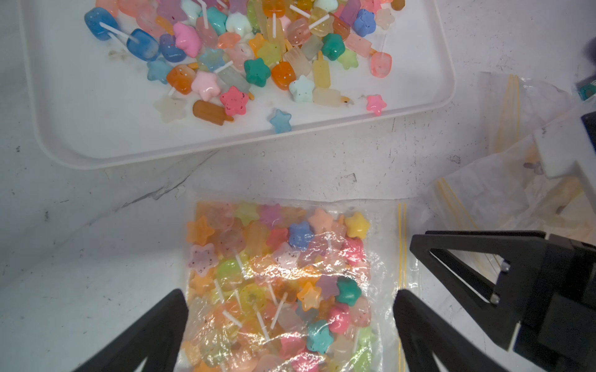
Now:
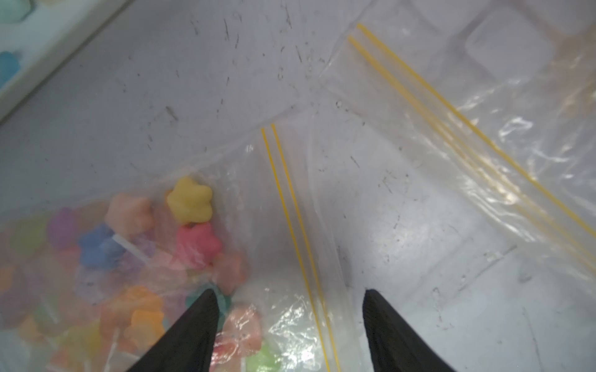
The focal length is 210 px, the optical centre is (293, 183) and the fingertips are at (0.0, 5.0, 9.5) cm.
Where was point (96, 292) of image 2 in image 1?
[295, 262]
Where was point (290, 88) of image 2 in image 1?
[409, 189]
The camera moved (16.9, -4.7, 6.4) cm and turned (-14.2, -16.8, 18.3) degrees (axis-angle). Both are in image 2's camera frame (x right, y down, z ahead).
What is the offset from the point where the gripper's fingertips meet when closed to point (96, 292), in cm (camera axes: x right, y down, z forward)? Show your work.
Same point in image 1: (295, 262)
Lens distortion: small
With the camera's turn undone = (295, 262) rotated by (14.2, 16.8, -18.3) degrees = (373, 196)
Parallax in x = 373 - 96 = 277 px
Pixels from centre = 373 - 293 = 80 px
Depth = (focal length * move right - pixels from centre * move ahead) / parallax = (210 * 16.9 - 80 * 6.4) / 277 = (3549 - 512) / 277 = 3037 / 277 = 11.0 cm
Right of the camera: about -10.4 cm
Down from the camera: about 5.4 cm
Offset = (right, down, depth) - fingertips = (-10.4, 5.4, 11.0) - (0.0, 5.0, 9.5) = (-10.4, 0.4, 1.5) cm
Would closing now pinch that exact spot? no
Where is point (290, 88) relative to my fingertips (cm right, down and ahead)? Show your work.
Same point in image 1: (409, 189)
Lens distortion: small
With the camera's turn undone = (409, 189) rotated by (14.2, 16.8, -18.3) degrees = (502, 70)
Parallax in x = 502 - 290 = 212 px
Pixels from centre = 502 - 293 = 209 px
Depth = (focal length * move right - pixels from centre * move ahead) / parallax = (210 * 16.9 - 209 * 6.4) / 212 = (3549 - 1337.6) / 212 = 2211.4 / 212 = 10.4 cm
Right of the camera: about -0.1 cm
Down from the camera: about -4.5 cm
Offset = (right, down, depth) - fingertips = (-0.1, -4.5, 10.4) - (0.0, 5.0, 9.5) = (-0.1, -9.5, 0.9) cm
Would closing now pinch that exact spot? no
